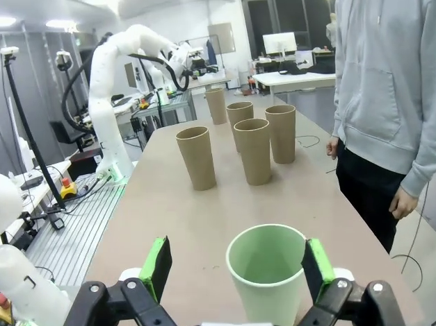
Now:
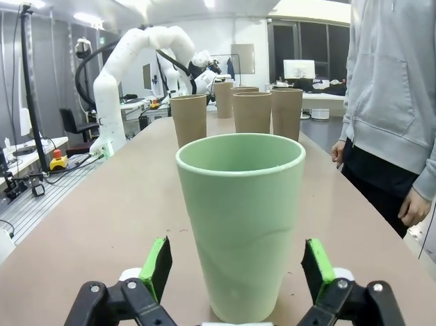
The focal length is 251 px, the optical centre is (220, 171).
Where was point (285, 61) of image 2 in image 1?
[264, 36]
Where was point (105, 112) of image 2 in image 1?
[105, 137]
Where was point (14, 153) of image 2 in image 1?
[22, 187]
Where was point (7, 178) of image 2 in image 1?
[25, 219]
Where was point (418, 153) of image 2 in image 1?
[405, 156]
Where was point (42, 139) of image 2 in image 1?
[48, 168]
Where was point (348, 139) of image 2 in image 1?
[340, 139]
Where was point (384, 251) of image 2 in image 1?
[372, 266]
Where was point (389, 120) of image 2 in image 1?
[377, 128]
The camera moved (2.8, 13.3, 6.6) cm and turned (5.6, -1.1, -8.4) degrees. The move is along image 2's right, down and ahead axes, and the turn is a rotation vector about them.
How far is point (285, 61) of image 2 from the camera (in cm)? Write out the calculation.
Match in image 1: (264, 36)
Lens distortion: too large to triangulate
Depth ≈ 481.9 cm
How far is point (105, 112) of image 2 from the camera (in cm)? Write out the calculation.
Match in image 1: (105, 137)
Lens distortion: too large to triangulate
Depth ≈ 101.6 cm
